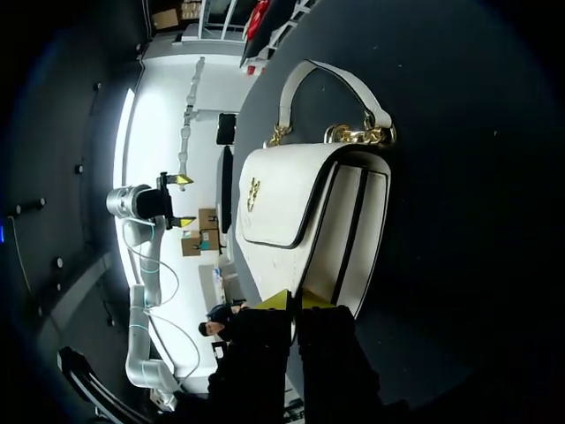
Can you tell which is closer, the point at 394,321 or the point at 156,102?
the point at 394,321

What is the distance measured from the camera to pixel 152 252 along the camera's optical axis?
561 millimetres

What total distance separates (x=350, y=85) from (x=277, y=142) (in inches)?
6.39

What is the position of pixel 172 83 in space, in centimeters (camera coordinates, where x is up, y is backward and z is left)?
(225.7, -198.8, 200.2)

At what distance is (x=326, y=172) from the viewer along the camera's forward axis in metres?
0.094

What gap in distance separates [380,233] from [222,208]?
55.55 inches

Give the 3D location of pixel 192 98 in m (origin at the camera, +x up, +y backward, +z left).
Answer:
(1.435, -1.641, 1.189)

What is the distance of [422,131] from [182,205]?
2958mm

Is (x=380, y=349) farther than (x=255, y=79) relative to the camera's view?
No

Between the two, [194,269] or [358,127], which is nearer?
[358,127]

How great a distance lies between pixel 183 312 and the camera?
2659mm

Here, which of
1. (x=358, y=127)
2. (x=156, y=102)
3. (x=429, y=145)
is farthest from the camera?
(x=156, y=102)

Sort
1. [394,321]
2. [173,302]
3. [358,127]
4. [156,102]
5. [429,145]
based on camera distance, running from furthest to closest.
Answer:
1. [173,302]
2. [156,102]
3. [358,127]
4. [394,321]
5. [429,145]

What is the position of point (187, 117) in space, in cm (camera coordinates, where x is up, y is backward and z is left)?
(117.4, -166.2, 121.1)

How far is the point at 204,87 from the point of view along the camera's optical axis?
91.68 inches

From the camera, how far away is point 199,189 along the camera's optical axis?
8.409 feet

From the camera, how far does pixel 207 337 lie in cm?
295.0

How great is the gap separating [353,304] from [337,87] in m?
0.185

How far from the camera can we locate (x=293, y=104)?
0.730 feet

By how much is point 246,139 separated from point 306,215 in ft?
1.615

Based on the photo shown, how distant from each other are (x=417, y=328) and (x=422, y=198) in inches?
3.06

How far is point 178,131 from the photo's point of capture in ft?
7.341

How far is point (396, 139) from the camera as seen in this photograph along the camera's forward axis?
96 millimetres
